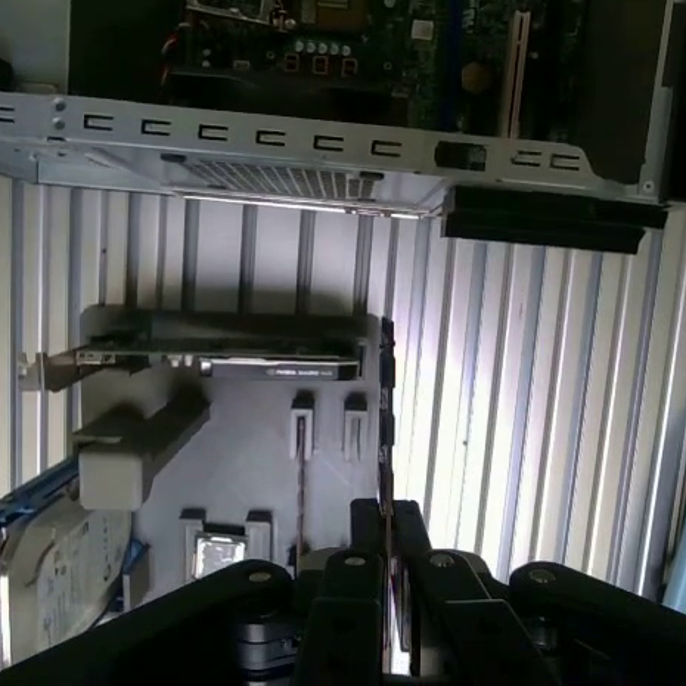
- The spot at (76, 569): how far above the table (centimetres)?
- 8.8 centimeters
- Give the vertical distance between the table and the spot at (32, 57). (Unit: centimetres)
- 15.1 centimeters
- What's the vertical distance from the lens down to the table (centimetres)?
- 39.7 centimeters
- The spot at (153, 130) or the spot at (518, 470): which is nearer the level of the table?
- The spot at (518, 470)
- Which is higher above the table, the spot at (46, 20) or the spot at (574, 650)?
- The spot at (574, 650)
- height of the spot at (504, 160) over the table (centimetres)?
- 16.8 centimeters
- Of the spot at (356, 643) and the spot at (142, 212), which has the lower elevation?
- The spot at (142, 212)
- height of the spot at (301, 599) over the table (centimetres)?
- 29.6 centimeters
